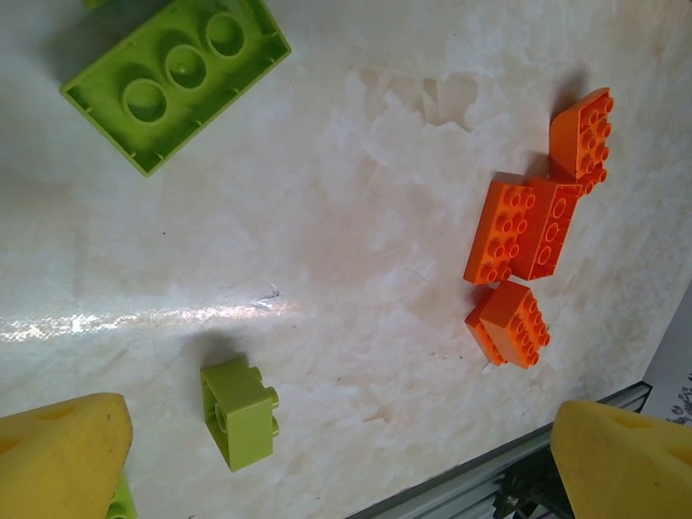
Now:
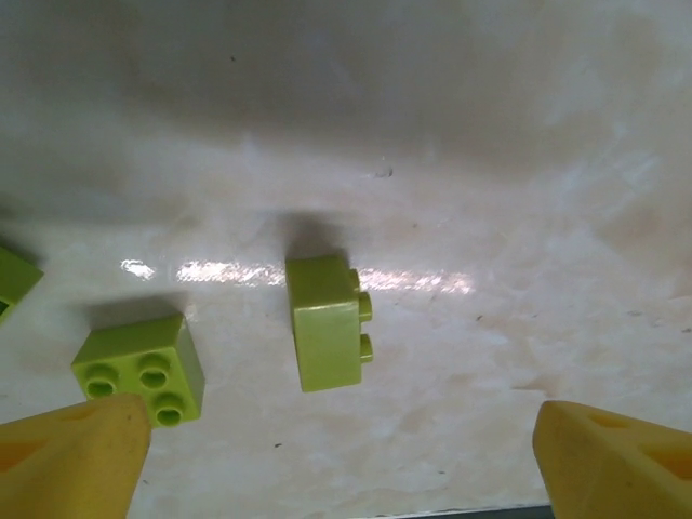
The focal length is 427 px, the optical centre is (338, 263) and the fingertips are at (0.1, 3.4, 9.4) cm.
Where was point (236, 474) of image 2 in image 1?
out of view
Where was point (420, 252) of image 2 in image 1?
[298, 343]
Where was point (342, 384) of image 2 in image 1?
[259, 458]
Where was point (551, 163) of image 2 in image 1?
[378, 272]
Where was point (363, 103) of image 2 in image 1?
[259, 252]
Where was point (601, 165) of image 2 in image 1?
[406, 268]
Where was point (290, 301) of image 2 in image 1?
[206, 401]
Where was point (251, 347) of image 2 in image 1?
[170, 442]
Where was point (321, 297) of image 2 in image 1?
[244, 399]
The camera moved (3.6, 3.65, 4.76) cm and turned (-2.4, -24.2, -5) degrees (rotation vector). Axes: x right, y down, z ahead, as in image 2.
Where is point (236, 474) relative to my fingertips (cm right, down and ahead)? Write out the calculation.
Match in image 1: out of view, so can't triangulate
Estimated depth ≈ 18.6 cm
Right of the camera = (x − centre x) × depth / focal length = (236 − 338) × 18.6 / 427 = -4.4 cm
Down from the camera = (y − centre y) × depth / focal length = (474 − 263) × 18.6 / 427 = 9.2 cm
From the fingertips = (right, down, depth) − fingertips = (-4.4, 9.2, 18.6) − (0.1, 3.4, 9.4) = (-4.5, 5.8, 9.2) cm
If I closed now, would that point be between the fingertips? no
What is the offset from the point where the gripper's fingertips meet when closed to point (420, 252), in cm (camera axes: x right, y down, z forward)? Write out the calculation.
Match in image 1: (298, 343)
Lens distortion: small
Without the rotation = (298, 343) rotated by (2.4, 24.2, 5) degrees = (477, 332)
Disparity in y = 332 − 252 = 80 px
Pixels from centre = 332 − 263 = 69 px
Depth = (focal length × move down − pixels from centre × move ahead) / disparity = (427 × 3.65 − 69 × 4.76) / 80 = (1558.55 − 328.44) / 80 = 1230.11 / 80 = 15.4 cm
Right of the camera = (x − centre x) × depth / focal length = (420 − 338) × 15.4 / 427 = 3.0 cm
Down from the camera = (y − centre y) × depth / focal length = (252 − 263) × 15.4 / 427 = -0.4 cm
From the fingertips = (right, down, depth) − fingertips = (3.0, -0.4, 15.4) − (0.1, 3.4, 9.4) = (2.9, -3.8, 6.0) cm
If I closed now, would that point be between the fingertips? no
